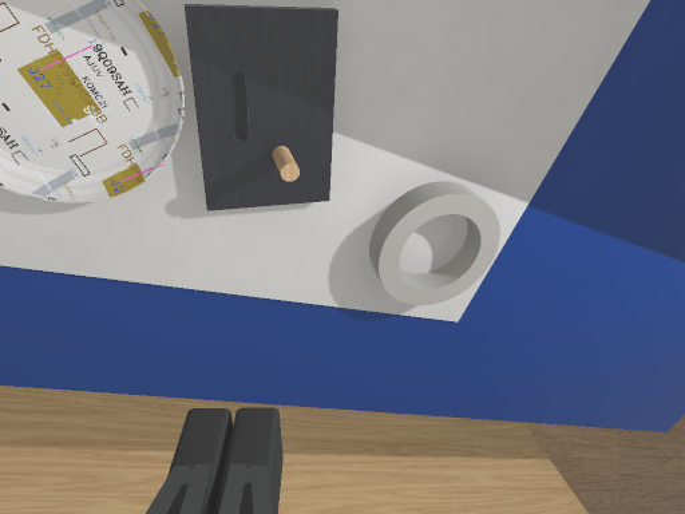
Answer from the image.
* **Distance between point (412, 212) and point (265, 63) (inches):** 6.1 inches
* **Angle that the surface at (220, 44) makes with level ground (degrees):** 0°
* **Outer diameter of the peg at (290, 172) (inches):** 0.5 inches
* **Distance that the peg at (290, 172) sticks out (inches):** 1.2 inches
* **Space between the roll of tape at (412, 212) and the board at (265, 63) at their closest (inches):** 2.1 inches
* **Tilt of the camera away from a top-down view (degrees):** 38°
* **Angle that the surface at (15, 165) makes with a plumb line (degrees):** 66°
